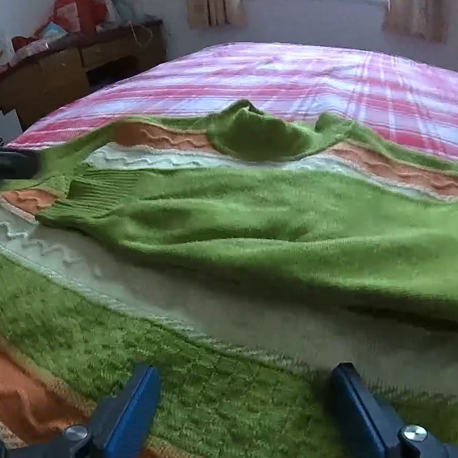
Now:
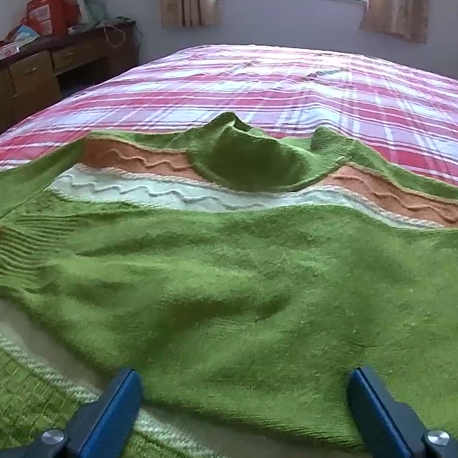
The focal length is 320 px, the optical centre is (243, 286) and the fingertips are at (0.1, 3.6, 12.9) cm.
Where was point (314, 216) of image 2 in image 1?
[309, 176]
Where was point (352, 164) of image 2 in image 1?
[349, 140]
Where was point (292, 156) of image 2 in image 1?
[296, 133]
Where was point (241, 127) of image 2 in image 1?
[253, 111]
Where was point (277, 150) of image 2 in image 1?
[283, 128]
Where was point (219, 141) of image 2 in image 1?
[234, 123]
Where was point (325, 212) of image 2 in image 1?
[319, 173]
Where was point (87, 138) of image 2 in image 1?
[119, 122]
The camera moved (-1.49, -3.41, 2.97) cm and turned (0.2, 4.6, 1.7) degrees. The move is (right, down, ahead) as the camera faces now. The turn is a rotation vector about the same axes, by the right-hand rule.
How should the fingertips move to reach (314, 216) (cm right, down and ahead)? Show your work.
In image 1: (309, 176)
Lens distortion: too large to triangulate
Depth by eye: about 17.2 cm
Right of the camera: about 4.0 cm
Down from the camera: about -3.9 cm
From the fingertips = (right, down, depth) - fingertips = (4.0, -3.9, 17.2) - (0.1, 3.6, 12.9) = (3.9, -7.5, 4.3) cm
Between the fingers? no
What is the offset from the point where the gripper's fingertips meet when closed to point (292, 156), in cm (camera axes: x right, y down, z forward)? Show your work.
In image 1: (296, 133)
Lens distortion: too large to triangulate
Depth by eye: about 21.9 cm
Right of the camera: about 3.7 cm
Down from the camera: about -9.5 cm
From the fingertips = (right, down, depth) - fingertips = (3.7, -9.5, 21.9) - (0.1, 3.6, 12.9) = (3.6, -13.1, 9.0) cm
Between the fingers? no
